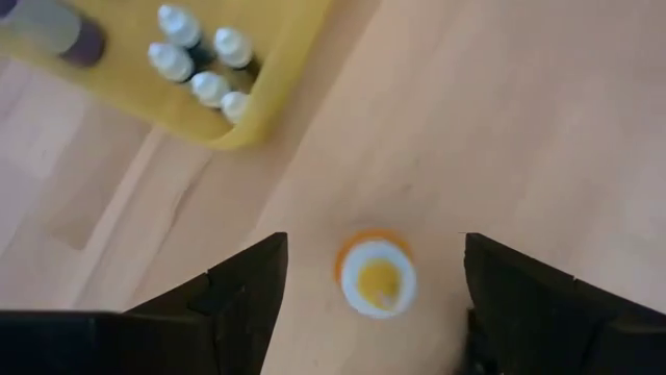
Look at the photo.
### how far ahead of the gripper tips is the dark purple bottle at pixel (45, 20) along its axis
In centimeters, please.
around 11.6 cm

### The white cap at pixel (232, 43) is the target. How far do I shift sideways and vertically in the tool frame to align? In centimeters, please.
left: 6.9 cm / up: 6.9 cm

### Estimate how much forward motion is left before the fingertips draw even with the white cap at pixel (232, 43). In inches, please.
around 4.3 in

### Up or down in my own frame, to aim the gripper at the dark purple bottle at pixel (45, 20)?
up

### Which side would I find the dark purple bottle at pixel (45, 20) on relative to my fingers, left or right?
left

